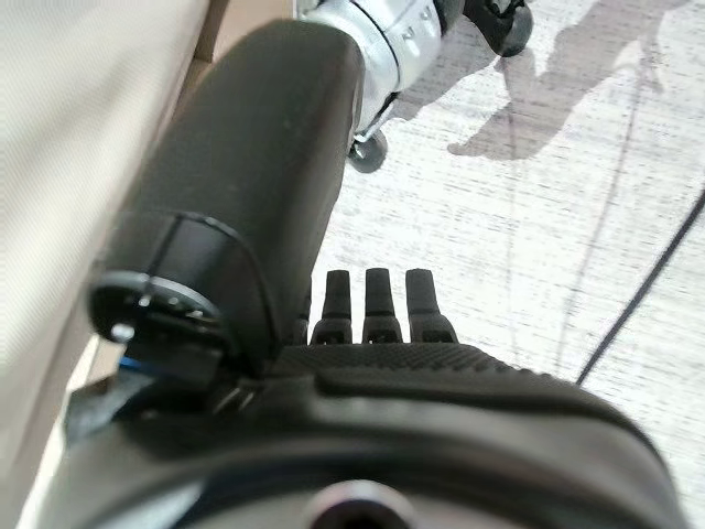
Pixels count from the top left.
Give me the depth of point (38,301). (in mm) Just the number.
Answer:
340
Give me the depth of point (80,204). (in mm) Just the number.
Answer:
340
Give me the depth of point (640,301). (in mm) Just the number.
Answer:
525
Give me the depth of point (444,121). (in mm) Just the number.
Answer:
571
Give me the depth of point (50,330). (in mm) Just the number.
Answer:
358
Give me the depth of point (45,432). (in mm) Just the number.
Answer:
409
